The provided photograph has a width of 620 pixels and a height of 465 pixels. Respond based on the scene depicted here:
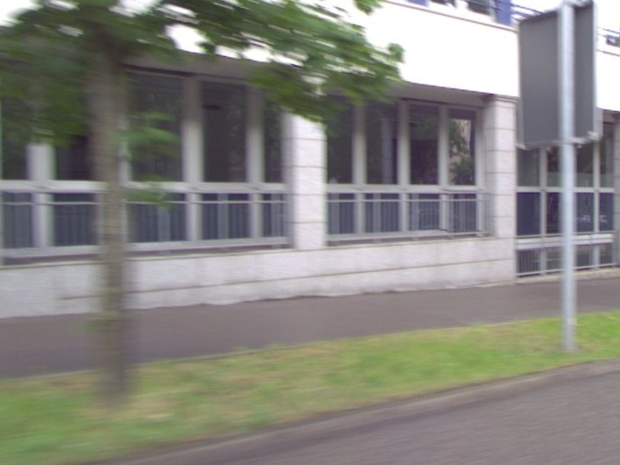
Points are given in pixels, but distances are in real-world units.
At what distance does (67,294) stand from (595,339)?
7.14m

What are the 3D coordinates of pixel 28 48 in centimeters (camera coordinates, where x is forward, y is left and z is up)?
(637, 230, 148)

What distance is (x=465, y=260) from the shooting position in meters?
14.5

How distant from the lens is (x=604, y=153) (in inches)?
888

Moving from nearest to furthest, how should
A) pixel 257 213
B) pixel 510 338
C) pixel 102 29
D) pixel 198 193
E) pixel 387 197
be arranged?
pixel 102 29, pixel 510 338, pixel 257 213, pixel 198 193, pixel 387 197

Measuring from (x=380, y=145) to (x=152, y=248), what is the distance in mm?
10489

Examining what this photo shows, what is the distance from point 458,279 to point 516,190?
4.92m

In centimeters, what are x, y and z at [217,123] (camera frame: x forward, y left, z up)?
(1786, 219, 256)

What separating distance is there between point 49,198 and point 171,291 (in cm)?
265

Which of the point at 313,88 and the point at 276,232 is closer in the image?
the point at 313,88

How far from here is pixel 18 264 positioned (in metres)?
10.2

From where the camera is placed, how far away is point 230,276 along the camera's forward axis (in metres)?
11.7

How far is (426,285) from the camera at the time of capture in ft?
45.6

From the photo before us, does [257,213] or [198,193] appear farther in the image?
[198,193]

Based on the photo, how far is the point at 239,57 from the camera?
6.51 meters

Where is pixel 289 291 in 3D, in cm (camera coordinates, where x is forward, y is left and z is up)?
(1230, 31, -98)

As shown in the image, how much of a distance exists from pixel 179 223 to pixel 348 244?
3.08 m

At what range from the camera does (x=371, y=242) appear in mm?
13156

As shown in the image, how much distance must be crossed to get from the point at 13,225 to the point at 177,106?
4.60 m

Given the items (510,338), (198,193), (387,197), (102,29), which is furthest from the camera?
(387,197)

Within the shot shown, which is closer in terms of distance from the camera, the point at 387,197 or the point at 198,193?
the point at 198,193

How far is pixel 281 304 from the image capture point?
37.5 feet

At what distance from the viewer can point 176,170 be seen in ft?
46.4
